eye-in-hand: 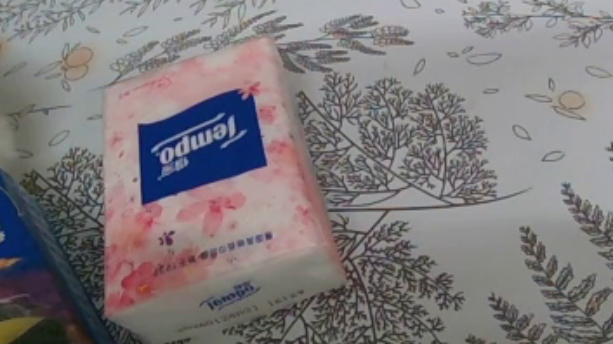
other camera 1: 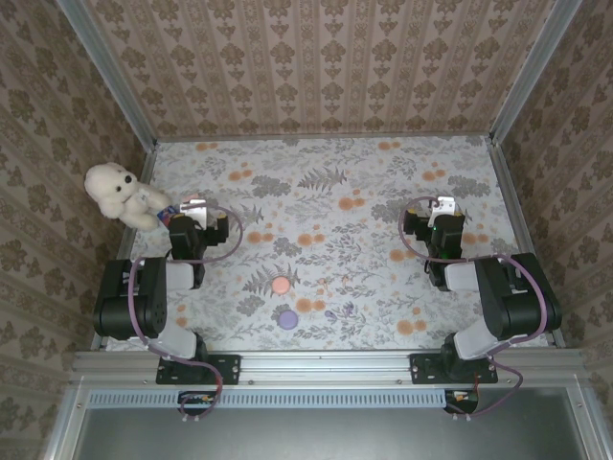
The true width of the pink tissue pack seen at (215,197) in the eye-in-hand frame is five centimetres.
